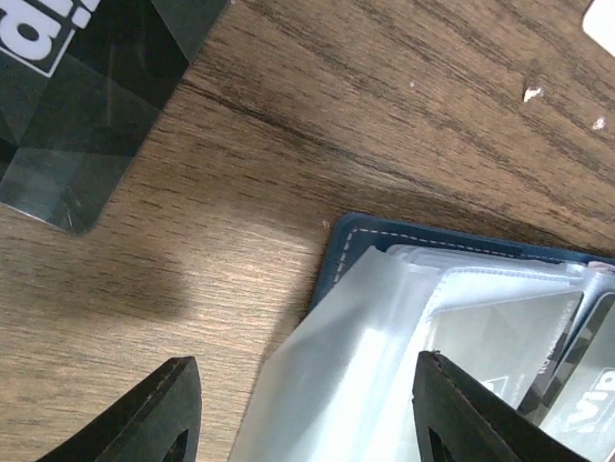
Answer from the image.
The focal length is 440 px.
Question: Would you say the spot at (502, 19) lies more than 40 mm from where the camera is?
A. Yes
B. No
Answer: A.

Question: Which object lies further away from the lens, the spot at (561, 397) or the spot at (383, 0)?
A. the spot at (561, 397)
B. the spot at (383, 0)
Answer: A.

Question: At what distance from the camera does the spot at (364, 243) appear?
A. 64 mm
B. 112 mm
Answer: B.

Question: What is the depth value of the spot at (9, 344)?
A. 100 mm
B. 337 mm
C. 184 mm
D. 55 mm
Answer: A.

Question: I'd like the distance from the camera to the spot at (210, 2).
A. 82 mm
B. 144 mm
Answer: A.

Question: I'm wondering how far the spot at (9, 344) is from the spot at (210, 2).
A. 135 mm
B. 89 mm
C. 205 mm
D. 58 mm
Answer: B.

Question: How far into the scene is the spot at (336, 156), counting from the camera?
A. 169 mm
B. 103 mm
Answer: B.

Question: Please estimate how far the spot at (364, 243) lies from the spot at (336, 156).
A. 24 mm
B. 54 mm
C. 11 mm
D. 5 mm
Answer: A.

